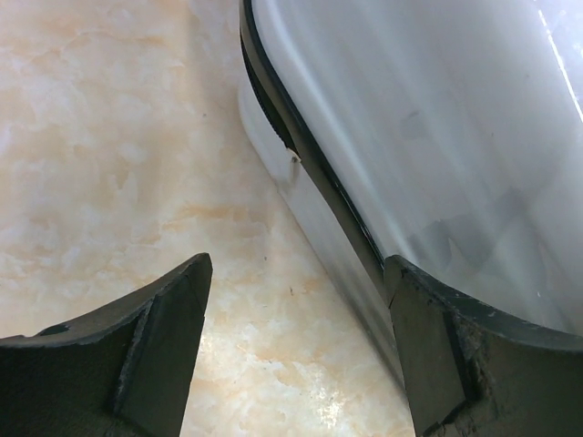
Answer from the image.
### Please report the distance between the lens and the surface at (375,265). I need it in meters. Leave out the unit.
0.158

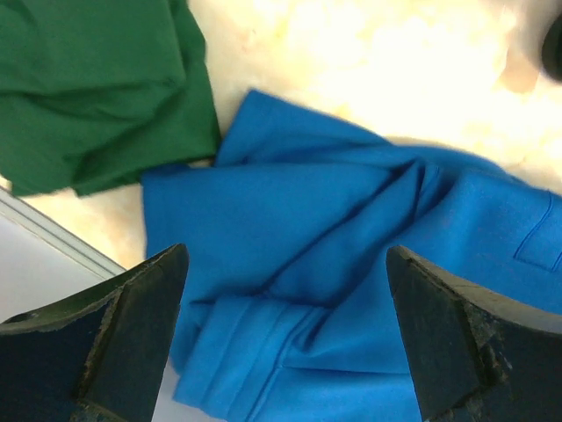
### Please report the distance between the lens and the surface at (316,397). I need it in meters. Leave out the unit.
0.256

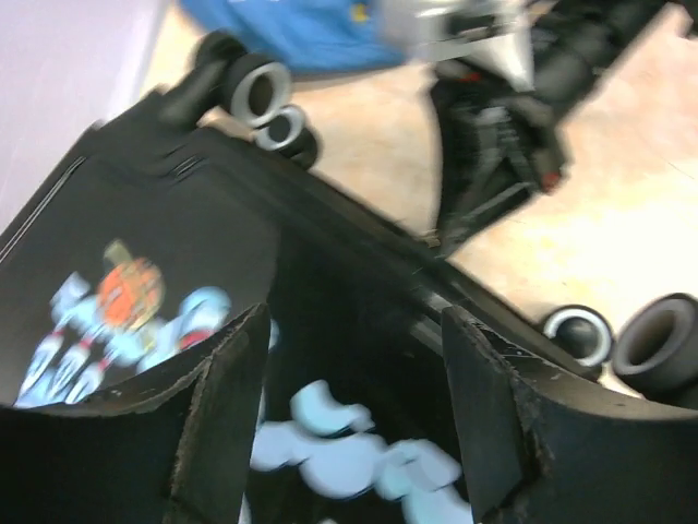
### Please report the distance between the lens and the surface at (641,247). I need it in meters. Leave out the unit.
0.379

